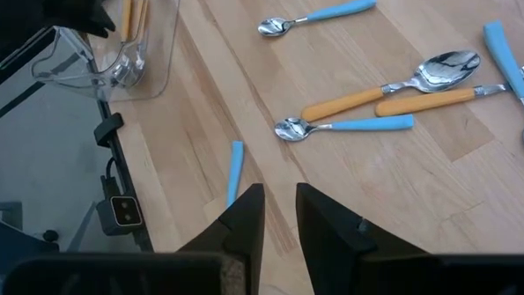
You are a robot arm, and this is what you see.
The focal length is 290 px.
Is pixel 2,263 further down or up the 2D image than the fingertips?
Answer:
Pixel 2,263 is further down in the 2D image.
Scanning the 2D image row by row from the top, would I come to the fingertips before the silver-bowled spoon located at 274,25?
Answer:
No.
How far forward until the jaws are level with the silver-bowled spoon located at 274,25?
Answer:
Close to 0.331 m.
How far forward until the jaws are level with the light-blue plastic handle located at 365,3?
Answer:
Close to 0.305 m.
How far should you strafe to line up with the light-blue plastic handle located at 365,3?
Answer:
From here, 0.134 m right.
